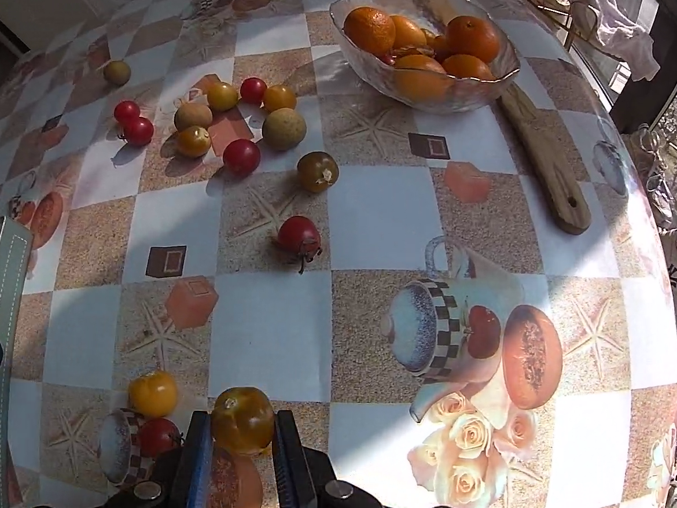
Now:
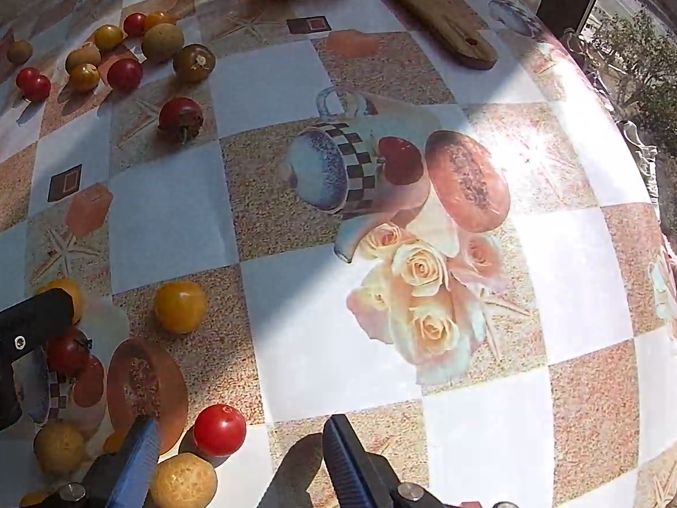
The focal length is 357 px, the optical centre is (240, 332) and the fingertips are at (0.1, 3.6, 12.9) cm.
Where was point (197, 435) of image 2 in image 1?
out of view
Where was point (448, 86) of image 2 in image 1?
[540, 252]
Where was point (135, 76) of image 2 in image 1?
[252, 163]
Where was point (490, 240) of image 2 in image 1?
[532, 417]
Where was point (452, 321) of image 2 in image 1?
[482, 480]
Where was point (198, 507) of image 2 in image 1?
out of view
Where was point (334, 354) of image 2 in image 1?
[388, 493]
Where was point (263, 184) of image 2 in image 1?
[364, 333]
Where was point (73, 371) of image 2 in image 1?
[159, 454]
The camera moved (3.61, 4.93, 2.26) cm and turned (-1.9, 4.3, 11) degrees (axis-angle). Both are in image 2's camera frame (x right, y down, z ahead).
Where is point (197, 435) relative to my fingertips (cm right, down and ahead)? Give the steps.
Same point in image 1: out of view, so can't triangulate
Estimated depth ~ 12.9 cm
Right of the camera = (x - centre x) * depth / focal length = (197 - 240) * 12.9 / 357 = -1.6 cm
Down from the camera = (y - centre y) * depth / focal length = (435 - 332) * 12.9 / 357 = 3.7 cm
From the fingertips = (right, down, depth) - fingertips = (-1.6, 3.7, 12.9) - (0.1, 3.6, 12.9) = (-1.7, 0.1, 0.0) cm
Is that point where the fingertips would close? yes
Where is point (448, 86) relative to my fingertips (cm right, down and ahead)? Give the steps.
Same point in image 1: (540, 252)
Lens distortion: too large to triangulate
Estimated depth ~ 12.9 cm
Right of the camera ~ 10.9 cm
Down from the camera ~ -12.9 cm
From the fingertips = (right, down, depth) - fingertips = (10.9, -12.9, 12.9) - (0.1, 3.6, 12.9) = (10.8, -16.5, 0.0) cm
Is that point where the fingertips would close? no
